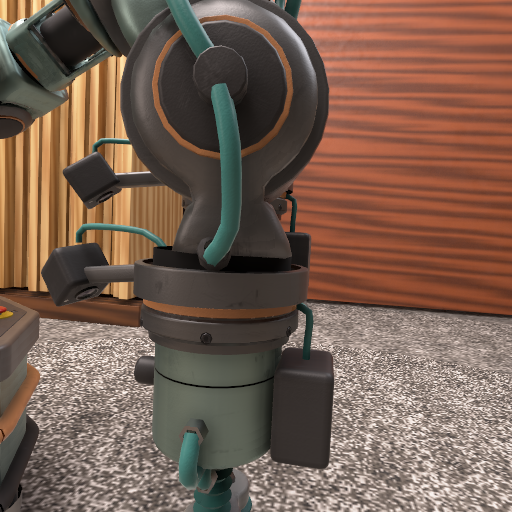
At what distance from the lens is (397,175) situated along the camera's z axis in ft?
6.65

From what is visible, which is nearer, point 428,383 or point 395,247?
point 428,383

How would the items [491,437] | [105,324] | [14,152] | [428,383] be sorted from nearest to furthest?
[491,437] < [428,383] < [105,324] < [14,152]

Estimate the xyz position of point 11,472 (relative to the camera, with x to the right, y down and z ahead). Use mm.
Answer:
(-264, 234, 411)

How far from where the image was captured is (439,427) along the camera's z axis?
76.8 cm

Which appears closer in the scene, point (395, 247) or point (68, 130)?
point (68, 130)

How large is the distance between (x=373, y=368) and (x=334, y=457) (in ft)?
1.64

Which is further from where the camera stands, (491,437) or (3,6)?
(3,6)

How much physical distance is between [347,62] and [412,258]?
1.11 meters

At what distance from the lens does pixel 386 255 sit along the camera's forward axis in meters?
2.06

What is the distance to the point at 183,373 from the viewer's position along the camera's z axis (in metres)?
0.14

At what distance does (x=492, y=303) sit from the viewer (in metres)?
1.97

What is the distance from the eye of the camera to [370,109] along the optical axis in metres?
2.04

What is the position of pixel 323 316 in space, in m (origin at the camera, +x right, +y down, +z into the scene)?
(0.317, 0.284, 1.787)

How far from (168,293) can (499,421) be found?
0.94 meters

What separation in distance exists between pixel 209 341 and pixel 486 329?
1895mm

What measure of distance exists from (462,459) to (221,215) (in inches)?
29.54

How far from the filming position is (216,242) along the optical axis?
116mm

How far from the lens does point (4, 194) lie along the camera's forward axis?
1515 mm

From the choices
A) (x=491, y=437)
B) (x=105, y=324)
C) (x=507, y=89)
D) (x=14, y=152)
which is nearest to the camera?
(x=491, y=437)

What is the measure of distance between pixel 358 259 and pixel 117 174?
77.61 inches

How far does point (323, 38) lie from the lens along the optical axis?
6.767ft

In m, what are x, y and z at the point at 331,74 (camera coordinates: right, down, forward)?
(0.409, -0.983, 2.064)
